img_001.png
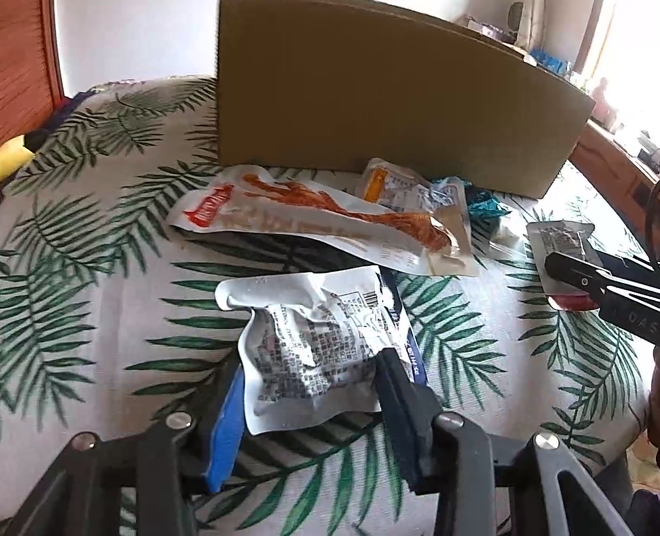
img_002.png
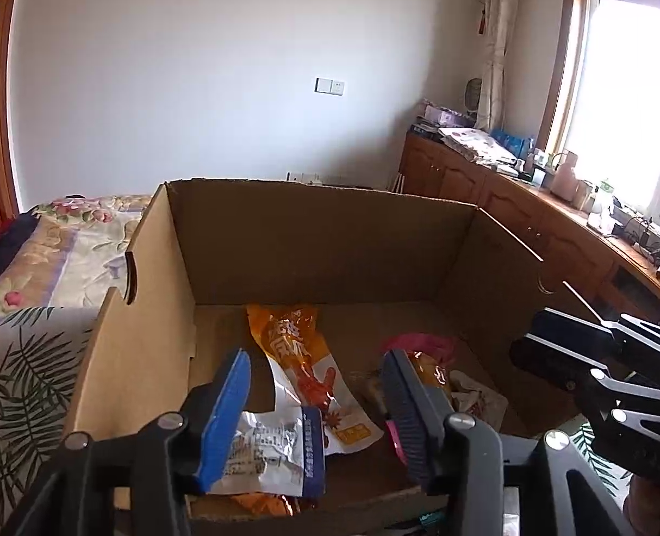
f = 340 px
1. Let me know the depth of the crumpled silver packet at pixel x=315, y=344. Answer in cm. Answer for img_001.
11.2
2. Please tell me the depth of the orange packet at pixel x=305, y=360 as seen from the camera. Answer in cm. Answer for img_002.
25.5
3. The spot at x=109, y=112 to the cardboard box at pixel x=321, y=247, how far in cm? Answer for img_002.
176.6
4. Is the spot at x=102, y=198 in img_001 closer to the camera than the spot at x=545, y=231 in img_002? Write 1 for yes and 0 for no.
1
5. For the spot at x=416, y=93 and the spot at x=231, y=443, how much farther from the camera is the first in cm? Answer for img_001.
11.3
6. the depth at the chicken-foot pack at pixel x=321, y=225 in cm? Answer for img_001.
17.0
